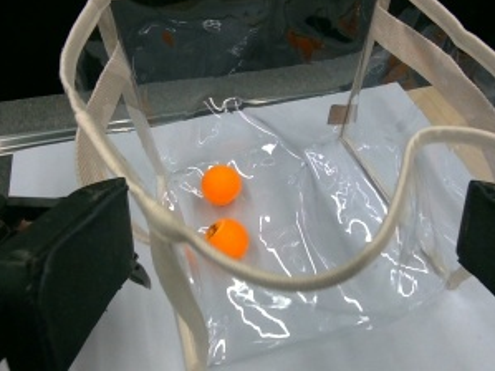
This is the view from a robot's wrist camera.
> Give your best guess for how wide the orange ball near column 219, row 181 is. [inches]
1.5 in
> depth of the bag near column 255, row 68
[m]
0.369 m
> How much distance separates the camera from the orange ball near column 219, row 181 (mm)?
364 mm
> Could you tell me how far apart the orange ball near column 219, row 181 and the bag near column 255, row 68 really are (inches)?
4.8 in
